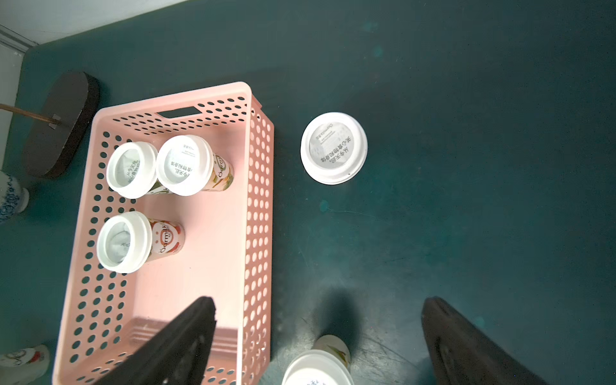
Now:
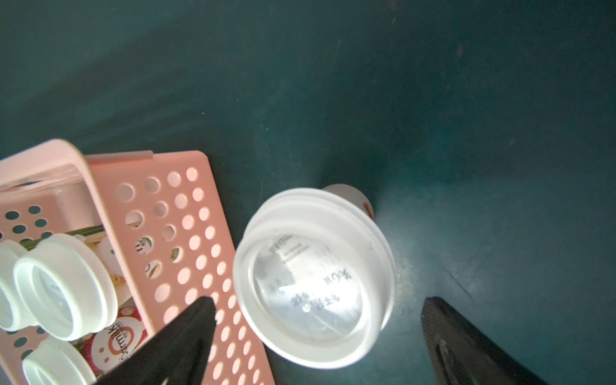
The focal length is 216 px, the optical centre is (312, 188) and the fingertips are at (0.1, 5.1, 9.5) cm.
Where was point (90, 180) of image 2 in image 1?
[250, 98]
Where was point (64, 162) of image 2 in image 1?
[240, 91]
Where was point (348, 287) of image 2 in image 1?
[347, 146]
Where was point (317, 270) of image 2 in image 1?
[336, 142]
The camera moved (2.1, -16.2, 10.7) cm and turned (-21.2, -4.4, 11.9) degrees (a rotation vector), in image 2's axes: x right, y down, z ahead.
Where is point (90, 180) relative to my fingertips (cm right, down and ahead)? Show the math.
Match in image 1: (250, 98)
Lens distortion: small, but non-square pixels can throw off triangulation
Depth by eye ≈ 10.1 cm
Right of the camera = (x − centre x) × depth / focal length = (90 − 312) × 10.1 / 216 = -10.4 cm
Down from the camera = (y − centre y) × depth / focal length = (180 − 188) × 10.1 / 216 = -0.4 cm
From the fingertips = (right, down, depth) − fingertips = (-10.4, -0.4, 10.1) − (0.1, 5.1, 9.5) = (-10.5, -5.5, 0.6) cm
Between the fingers? no
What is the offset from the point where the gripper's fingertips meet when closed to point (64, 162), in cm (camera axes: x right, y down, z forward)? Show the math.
Match in image 1: (240, 91)
Lens distortion: small, but non-square pixels can throw off triangulation
Depth by eye ≈ 10.0 cm
Right of the camera = (x − centre x) × depth / focal length = (64 − 312) × 10.0 / 216 = -11.5 cm
Down from the camera = (y − centre y) × depth / focal length = (162 − 188) × 10.0 / 216 = -1.2 cm
From the fingertips = (right, down, depth) − fingertips = (-11.5, -1.2, 10.0) − (0.1, 5.1, 9.5) = (-11.6, -6.3, 0.5) cm
Between the fingers? no
